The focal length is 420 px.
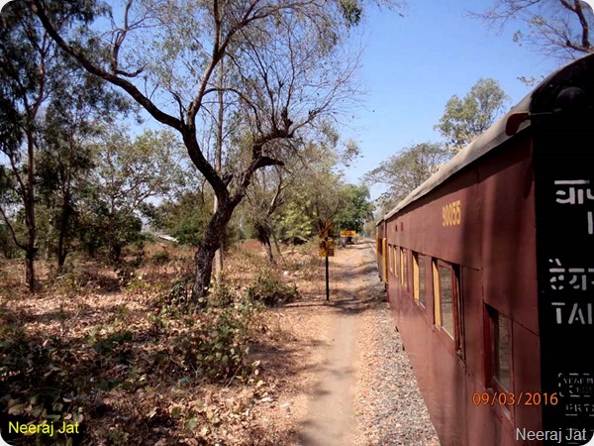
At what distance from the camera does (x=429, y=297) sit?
13.9 ft

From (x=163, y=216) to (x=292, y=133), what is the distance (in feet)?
48.1

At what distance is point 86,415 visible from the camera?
407cm

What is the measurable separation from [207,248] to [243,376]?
553 cm

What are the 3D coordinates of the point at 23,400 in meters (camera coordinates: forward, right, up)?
(3.91, -2.58, -1.67)

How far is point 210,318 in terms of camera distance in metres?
9.07

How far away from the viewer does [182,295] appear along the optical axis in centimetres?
1116

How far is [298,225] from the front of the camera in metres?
34.0

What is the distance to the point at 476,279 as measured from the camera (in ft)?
8.23

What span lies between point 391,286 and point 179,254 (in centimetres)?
1640

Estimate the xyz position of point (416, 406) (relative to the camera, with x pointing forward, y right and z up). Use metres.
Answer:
(5.36, 1.54, -2.37)

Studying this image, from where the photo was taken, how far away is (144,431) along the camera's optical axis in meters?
4.34

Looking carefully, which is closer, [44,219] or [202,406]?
[202,406]

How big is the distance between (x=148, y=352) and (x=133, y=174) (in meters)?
17.6

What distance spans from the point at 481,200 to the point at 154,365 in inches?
220

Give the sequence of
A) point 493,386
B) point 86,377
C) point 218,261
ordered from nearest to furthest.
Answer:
point 493,386
point 86,377
point 218,261

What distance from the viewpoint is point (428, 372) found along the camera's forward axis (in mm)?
4402

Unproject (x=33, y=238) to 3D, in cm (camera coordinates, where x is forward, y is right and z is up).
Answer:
(1419, -901, -52)

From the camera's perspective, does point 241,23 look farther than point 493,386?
Yes

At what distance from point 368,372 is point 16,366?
16.7ft

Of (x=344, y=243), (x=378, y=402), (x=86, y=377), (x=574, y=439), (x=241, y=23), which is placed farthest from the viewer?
(x=344, y=243)

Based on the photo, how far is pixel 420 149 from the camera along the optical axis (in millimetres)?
36594
